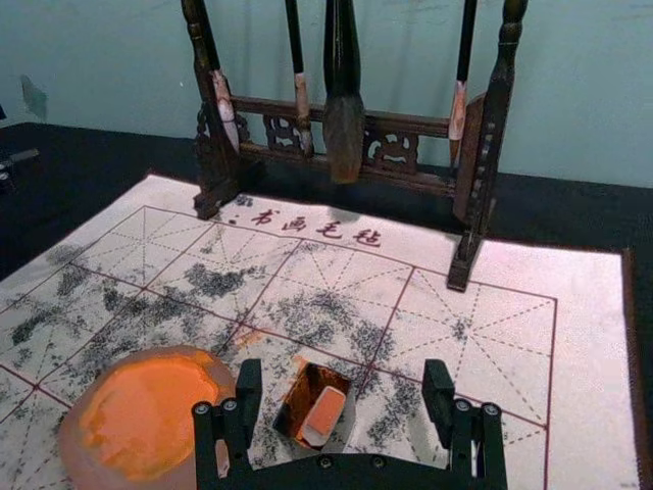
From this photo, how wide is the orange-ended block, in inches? 0.5
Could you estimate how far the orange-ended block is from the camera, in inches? 6.4
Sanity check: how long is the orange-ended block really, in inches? 1.0
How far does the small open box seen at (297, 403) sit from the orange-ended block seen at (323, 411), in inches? 1.7
